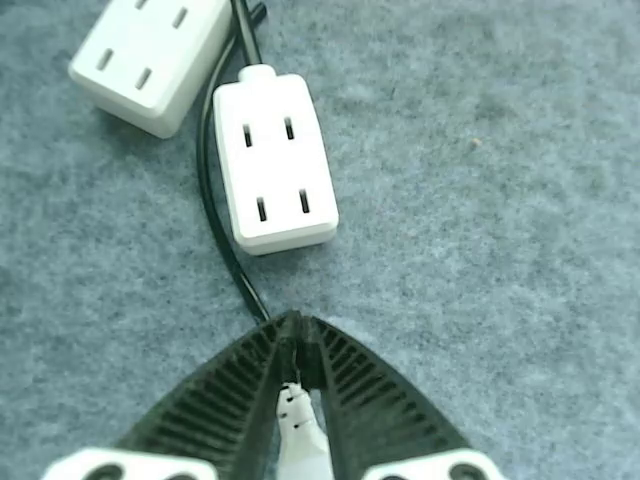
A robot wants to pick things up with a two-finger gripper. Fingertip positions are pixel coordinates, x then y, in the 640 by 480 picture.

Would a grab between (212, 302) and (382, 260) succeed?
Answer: No

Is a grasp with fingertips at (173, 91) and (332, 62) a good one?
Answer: No

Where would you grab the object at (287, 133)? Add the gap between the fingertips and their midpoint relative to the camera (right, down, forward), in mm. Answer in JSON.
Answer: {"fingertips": [[189, 179], [354, 148]], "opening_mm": 52, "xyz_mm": [-18, -24, 142]}

